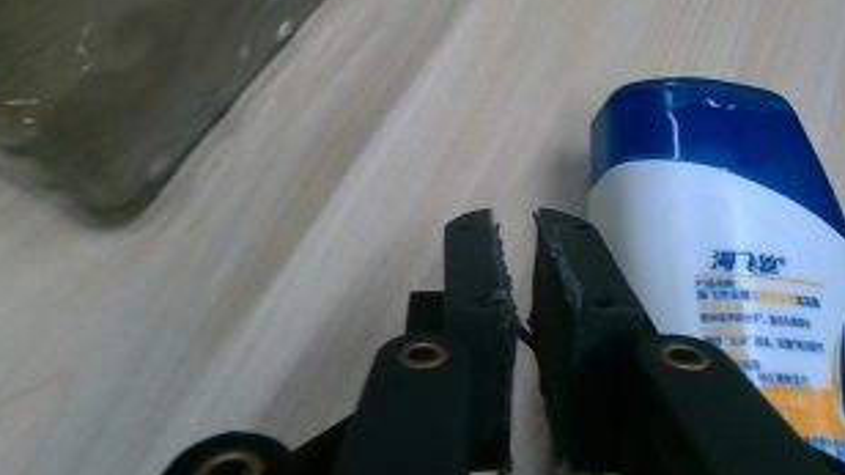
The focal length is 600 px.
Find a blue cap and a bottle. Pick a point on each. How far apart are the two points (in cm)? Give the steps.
Blue cap: at (720, 124), depth ≈ 12.1 cm
Bottle: at (717, 212), depth ≈ 11.2 cm
Offset across the image ≈ 1.9 cm
Depth offset = 12.1 - 11.2 = 0.9 cm
Total distance = sqrt(offset across the image^2 + depth offset^2) = sqrt(1.9^2 + 0.9^2) = 2.1 cm
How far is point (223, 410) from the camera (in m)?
0.118
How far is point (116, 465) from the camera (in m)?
0.112
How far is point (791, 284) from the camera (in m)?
0.106
